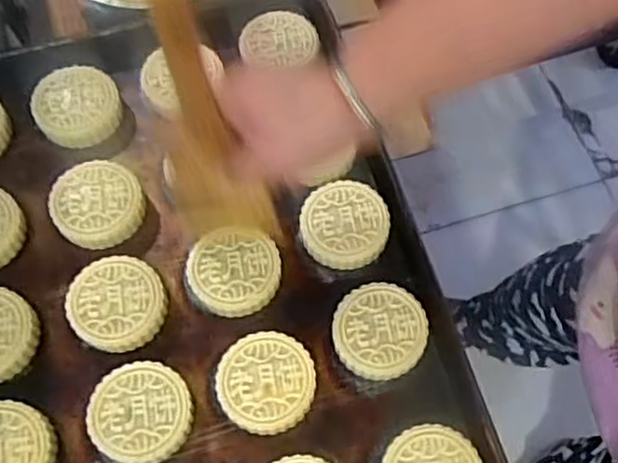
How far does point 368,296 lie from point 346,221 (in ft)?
0.21

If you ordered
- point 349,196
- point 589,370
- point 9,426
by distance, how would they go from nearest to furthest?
point 9,426 < point 349,196 < point 589,370

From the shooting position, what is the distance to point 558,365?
1.08 metres

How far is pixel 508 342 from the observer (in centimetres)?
109.9

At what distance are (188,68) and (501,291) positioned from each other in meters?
0.76

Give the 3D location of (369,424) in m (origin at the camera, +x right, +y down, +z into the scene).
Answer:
(0.046, 0.145, 0.515)

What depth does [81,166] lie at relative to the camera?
580 mm

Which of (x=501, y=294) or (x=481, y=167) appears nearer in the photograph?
(x=501, y=294)

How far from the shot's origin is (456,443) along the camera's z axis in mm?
483

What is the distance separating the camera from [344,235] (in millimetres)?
547

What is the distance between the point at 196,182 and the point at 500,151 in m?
1.00

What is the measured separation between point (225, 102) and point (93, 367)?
23.6cm

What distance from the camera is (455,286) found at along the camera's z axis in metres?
1.30

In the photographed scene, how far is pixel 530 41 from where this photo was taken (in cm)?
41.3

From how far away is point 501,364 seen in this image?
113.7 centimetres

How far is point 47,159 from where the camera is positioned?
0.62m

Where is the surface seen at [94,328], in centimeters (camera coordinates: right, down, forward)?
(-15.9, 7.2, 52.2)

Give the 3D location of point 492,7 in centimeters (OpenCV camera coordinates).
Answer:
(10.9, -13.3, 40.1)

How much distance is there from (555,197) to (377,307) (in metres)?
0.97

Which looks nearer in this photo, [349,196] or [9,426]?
[9,426]

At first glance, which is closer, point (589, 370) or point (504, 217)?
point (589, 370)

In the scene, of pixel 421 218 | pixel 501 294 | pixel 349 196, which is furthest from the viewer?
pixel 421 218

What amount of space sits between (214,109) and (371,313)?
0.20m
